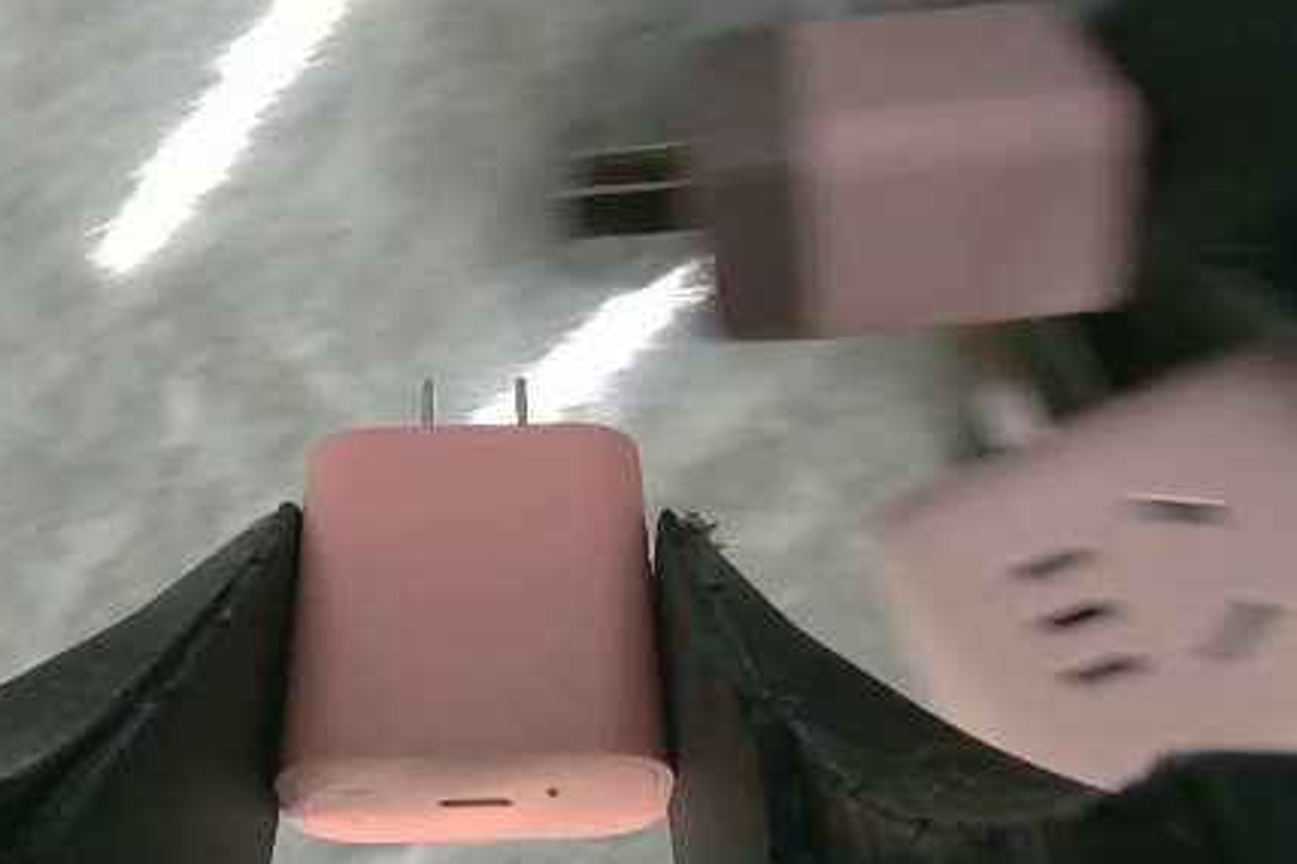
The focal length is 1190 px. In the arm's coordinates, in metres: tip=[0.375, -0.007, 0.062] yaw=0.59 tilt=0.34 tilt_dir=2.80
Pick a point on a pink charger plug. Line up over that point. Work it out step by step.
Pink charger plug: pixel (474, 629)
Spot straight below the gripper: (478, 551)
Gap right in the image ≈ 0.006 m
Gap up in the image ≈ 0.008 m (measured in the arm's xy plane; from this camera angle, the point appears below the landing spot)
Image right, in the arm's axes = (cos(yaw), sin(yaw)) = (cos(0.59), sin(0.59)) = (0.831, 0.556)
Image up, in the arm's axes = (-sin(yaw), cos(yaw)) = (-0.556, 0.831)
Move = gap right * image right + gap up * image up = 0.006 * (0.831, 0.556) + 0.008 * (-0.556, 0.831) = (0.001, 0.010) m
New position = tip + move = (0.375, -0.007) + (0.001, 0.010) = (0.376, 0.003) m
Length of the move = sqrt(0.001^2 + 0.010^2) = 0.010 m
Lined up before the move (within 0.02 m)? 0.010 < 0.02, so yes
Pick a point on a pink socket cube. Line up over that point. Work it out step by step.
Pink socket cube: pixel (1180, 577)
Spot straight below the gripper: (478, 551)
Gap right in the image ≈ 0.080 m
Gap up in the image ≈ 0.009 m (measured in the arm's xy plane; from this camera angle, the point appears below the landing spot)
Image right, in the arm's axes = (cos(yaw), sin(yaw)) = (cos(0.59), sin(0.59)) = (0.831, 0.556)
Image up, in the arm's axes = (-sin(yaw), cos(yaw)) = (-0.556, 0.831)
Move = gap right * image right + gap up * image up = 0.080 * (0.831, 0.556) + 0.009 * (-0.556, 0.831) = (0.061, 0.052) m
New position = tip + move = (0.375, -0.007) + (0.061, 0.052) = (0.436, 0.045) m
Length of the move = sqrt(0.061^2 + 0.052^2) = 0.080 m
Lined up before the move (within 0.02 m)? 0.080 >= 0.02, so no
